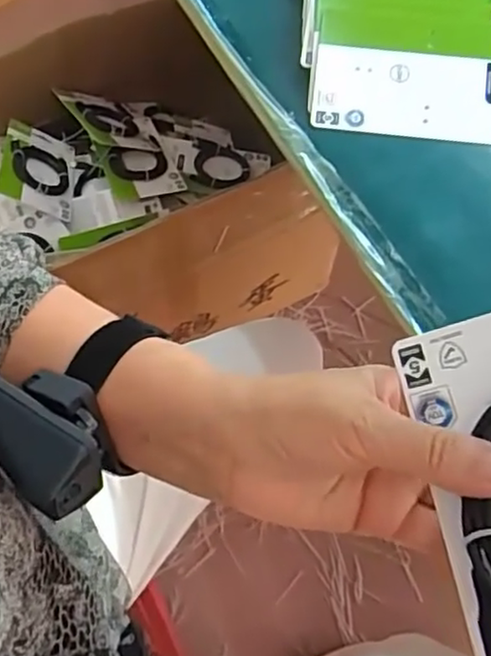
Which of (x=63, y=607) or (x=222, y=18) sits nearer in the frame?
(x=63, y=607)

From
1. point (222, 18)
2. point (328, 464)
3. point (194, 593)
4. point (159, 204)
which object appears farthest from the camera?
point (194, 593)

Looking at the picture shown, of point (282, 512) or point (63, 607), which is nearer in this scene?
point (282, 512)

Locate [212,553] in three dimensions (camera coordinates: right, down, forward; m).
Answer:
(-0.054, 0.350, 1.076)

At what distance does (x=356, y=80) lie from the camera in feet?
1.62

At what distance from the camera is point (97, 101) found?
3.170ft

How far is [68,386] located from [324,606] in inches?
34.08

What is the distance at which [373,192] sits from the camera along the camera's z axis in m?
0.47

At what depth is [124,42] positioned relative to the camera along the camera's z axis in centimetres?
93.4

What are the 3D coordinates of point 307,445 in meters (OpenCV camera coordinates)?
(0.023, 0.044, 0.258)

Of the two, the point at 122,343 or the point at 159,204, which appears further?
the point at 159,204

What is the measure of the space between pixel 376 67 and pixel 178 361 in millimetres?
327

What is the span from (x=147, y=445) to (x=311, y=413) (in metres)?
0.08

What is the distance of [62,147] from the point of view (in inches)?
36.50

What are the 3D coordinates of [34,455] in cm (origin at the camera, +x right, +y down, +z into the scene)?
(-8.5, 5.1, 26.8)

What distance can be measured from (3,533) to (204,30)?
1.369 ft

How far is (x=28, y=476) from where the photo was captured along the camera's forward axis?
265 millimetres

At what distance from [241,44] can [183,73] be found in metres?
0.51

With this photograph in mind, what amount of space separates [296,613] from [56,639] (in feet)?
2.61

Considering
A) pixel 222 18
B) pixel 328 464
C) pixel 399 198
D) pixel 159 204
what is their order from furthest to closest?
pixel 159 204, pixel 222 18, pixel 399 198, pixel 328 464

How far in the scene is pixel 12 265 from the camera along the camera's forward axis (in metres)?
0.34

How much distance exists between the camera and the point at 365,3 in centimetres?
50.4

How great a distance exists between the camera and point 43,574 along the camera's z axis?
0.30 meters
